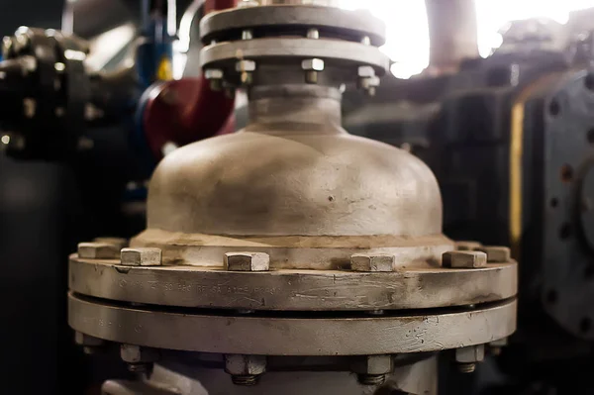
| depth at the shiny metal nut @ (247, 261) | 724 mm |
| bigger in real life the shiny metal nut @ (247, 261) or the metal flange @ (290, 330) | the metal flange |
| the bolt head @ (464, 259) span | 34 mm |
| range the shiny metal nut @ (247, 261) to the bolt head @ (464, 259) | 178 mm |
